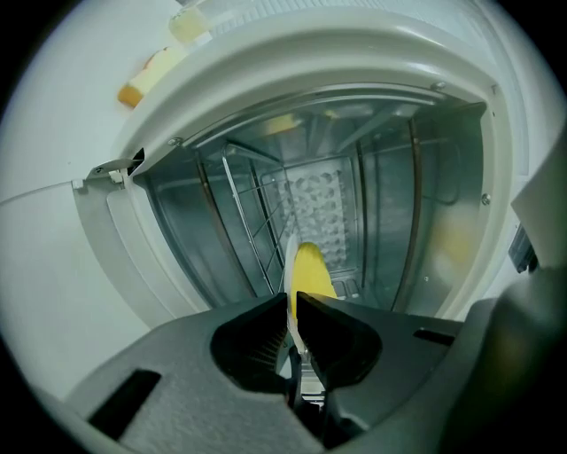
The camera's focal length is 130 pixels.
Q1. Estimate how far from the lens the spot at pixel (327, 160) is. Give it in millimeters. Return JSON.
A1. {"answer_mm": 244}

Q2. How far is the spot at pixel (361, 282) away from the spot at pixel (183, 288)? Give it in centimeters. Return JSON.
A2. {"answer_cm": 34.7}

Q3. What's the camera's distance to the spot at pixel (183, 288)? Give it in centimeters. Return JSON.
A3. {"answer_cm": 9.1}

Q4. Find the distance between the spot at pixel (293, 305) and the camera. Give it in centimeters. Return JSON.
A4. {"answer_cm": 10.4}

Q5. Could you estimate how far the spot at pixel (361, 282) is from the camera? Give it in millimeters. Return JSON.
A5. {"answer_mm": 291}

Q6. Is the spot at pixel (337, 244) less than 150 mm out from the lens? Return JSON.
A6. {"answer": false}

